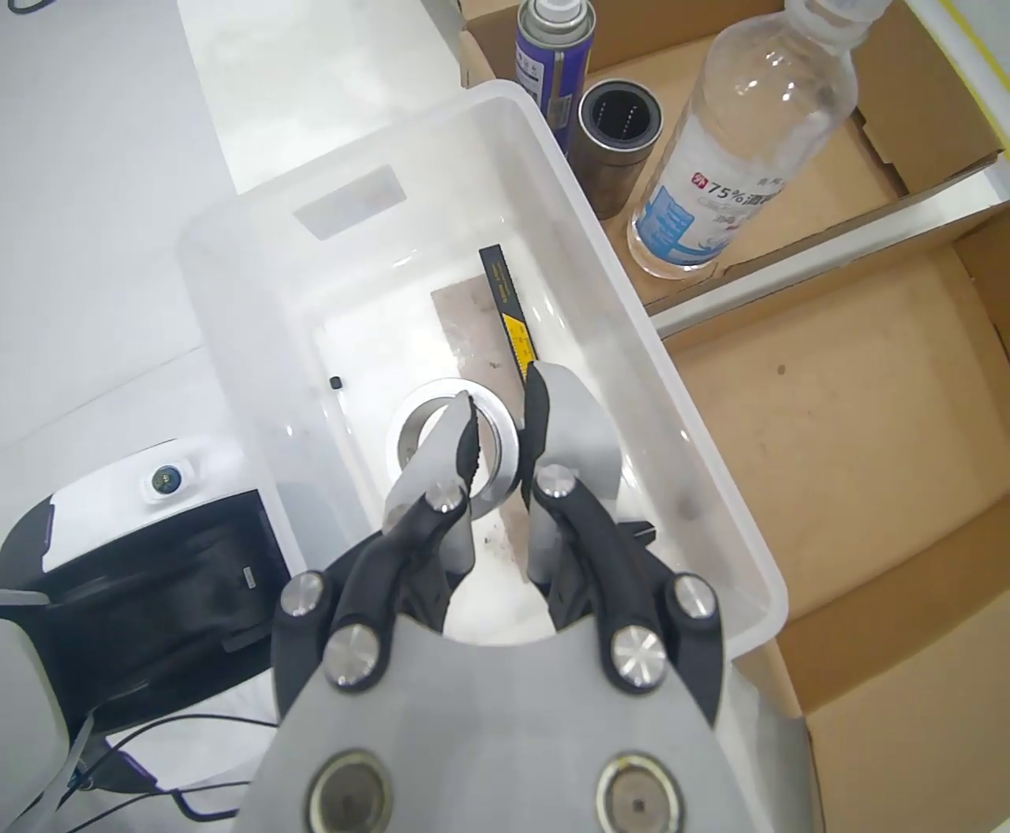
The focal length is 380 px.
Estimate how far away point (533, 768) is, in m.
0.046
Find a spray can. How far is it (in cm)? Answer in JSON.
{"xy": [555, 33], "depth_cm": 18.9}
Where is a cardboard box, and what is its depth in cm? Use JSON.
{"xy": [874, 172], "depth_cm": 27.7}
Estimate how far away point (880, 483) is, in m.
0.254
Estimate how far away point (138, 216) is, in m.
0.849
